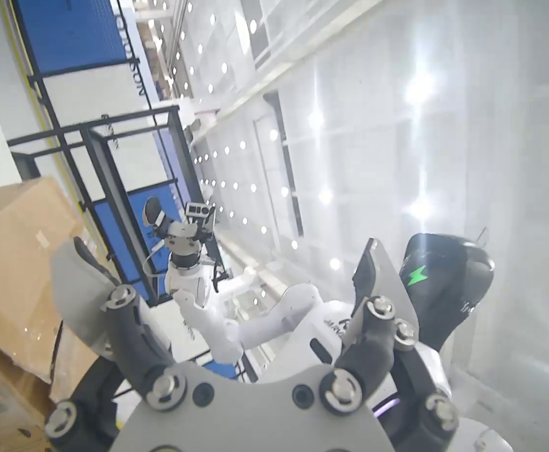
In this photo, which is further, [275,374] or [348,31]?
[348,31]

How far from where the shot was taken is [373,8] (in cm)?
367.4

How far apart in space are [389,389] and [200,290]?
410 mm

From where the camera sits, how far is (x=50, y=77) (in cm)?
212.6

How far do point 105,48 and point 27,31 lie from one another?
75.0cm

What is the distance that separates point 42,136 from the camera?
0.715 m

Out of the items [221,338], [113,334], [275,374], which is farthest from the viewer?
[221,338]

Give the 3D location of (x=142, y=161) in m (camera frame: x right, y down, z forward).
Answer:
(-1.590, -0.781, 2.686)

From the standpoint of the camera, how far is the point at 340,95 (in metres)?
4.240

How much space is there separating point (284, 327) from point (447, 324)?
0.409 metres

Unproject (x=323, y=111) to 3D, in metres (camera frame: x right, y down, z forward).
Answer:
(0.921, -2.154, 4.478)

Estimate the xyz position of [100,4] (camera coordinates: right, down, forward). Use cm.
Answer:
(-181.4, -235.4, 215.0)

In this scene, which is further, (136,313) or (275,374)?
(275,374)

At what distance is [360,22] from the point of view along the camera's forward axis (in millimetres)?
3779

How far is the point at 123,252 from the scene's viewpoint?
9.377 ft

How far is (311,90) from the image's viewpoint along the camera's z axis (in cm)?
447.1

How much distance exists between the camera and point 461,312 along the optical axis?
0.518 metres

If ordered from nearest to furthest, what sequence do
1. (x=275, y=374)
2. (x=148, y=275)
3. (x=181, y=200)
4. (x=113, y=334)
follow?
(x=113, y=334), (x=275, y=374), (x=148, y=275), (x=181, y=200)

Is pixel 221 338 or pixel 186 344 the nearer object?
pixel 221 338

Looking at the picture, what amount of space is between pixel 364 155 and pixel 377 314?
4.649 meters

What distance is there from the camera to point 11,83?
165.6 centimetres

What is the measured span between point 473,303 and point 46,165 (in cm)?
317.0

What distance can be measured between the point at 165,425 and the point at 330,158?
495.7 centimetres
